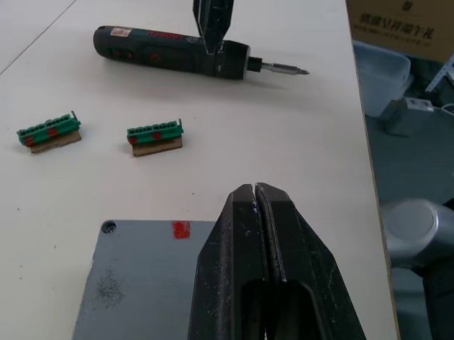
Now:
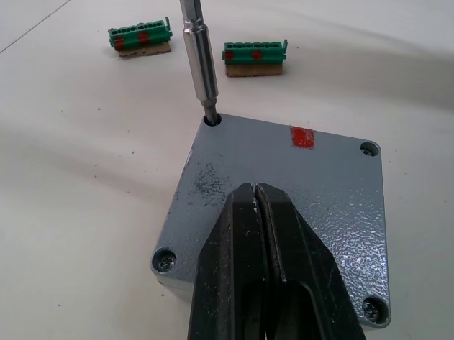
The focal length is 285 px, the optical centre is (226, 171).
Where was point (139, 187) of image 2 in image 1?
[63, 280]
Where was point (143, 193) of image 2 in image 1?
[68, 286]
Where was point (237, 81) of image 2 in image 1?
[143, 159]
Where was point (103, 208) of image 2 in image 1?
[31, 308]
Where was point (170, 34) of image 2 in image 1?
[79, 123]
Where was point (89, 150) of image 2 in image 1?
[11, 254]
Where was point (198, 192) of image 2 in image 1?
[100, 297]
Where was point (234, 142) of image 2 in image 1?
[127, 245]
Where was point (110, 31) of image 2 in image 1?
[19, 132]
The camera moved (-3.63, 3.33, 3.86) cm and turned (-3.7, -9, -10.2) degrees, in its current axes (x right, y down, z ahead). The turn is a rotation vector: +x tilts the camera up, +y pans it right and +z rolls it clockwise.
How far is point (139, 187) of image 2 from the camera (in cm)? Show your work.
Match in image 1: (63, 280)
Lens distortion: small
With the camera's turn undone = (63, 280) rotated by (3.7, 9, 10.2) degrees = (107, 228)
Disparity in y = 228 - 187 = 41 px
Pixels from centre = 228 - 171 = 57 px
Depth = (focal length * move down - pixels from centre * move ahead) / disparity = (285 * 3.33 - 57 * 3.86) / 41 = (949.05 - 220.02) / 41 = 729.03 / 41 = 17.8 cm
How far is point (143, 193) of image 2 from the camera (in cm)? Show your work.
Match in image 1: (68, 286)
Lens distortion: small
With the camera's turn undone = (68, 286) rotated by (3.7, 9, 10.2) degrees = (110, 235)
Disparity in y = 235 - 193 = 42 px
Pixels from centre = 235 - 171 = 64 px
Depth = (focal length * move down - pixels from centre * move ahead) / disparity = (285 * 3.33 - 64 * 3.86) / 42 = (949.05 - 247.04) / 42 = 702.01 / 42 = 16.7 cm
